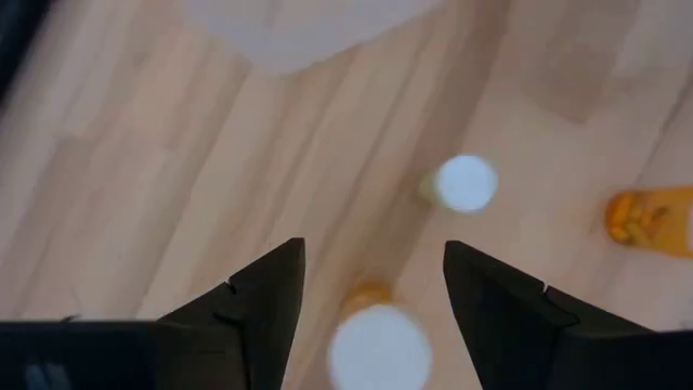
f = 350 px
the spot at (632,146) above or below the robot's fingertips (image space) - above
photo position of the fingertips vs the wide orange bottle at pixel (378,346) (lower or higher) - higher
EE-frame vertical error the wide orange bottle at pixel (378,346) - 5.7 centimetres down
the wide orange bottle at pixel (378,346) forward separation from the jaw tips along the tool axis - 2.5 centimetres
